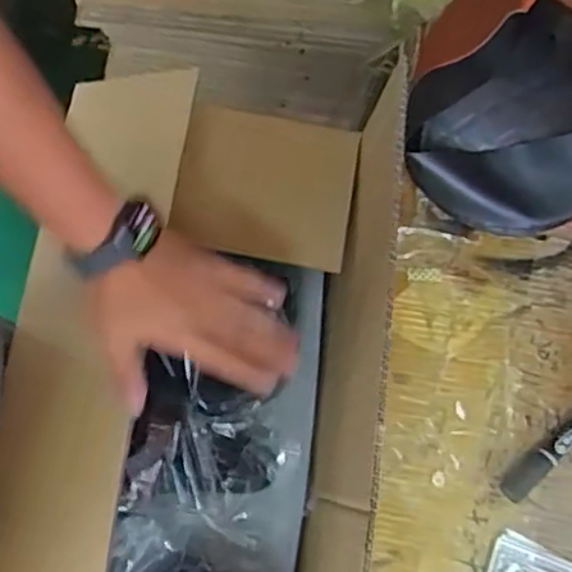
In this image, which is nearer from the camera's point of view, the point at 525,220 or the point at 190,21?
the point at 525,220

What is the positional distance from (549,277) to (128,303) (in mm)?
381

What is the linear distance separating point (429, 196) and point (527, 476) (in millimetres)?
260

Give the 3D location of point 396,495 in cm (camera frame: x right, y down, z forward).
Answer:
(9.3, 17.9, 62.0)

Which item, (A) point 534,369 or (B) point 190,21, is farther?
(B) point 190,21

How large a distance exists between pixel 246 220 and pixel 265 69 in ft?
1.395

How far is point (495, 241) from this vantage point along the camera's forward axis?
0.677m

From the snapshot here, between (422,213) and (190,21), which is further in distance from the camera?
(190,21)

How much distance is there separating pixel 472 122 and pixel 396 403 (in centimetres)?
25.8

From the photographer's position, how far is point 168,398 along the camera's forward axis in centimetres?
65.2

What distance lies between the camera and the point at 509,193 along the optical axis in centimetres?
65.4

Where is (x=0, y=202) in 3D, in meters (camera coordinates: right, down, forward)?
(-0.603, -0.176, 1.494)

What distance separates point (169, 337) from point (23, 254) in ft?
3.441

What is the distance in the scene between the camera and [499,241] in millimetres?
678

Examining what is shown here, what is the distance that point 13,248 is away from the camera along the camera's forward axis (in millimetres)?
1502

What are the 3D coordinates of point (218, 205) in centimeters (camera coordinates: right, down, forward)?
(-6.5, -7.7, 68.7)

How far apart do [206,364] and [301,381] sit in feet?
0.700

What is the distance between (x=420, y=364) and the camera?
64.8cm

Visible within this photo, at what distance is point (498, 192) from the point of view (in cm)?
65.3

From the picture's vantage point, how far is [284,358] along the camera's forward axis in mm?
587

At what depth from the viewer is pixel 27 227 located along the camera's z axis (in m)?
1.495
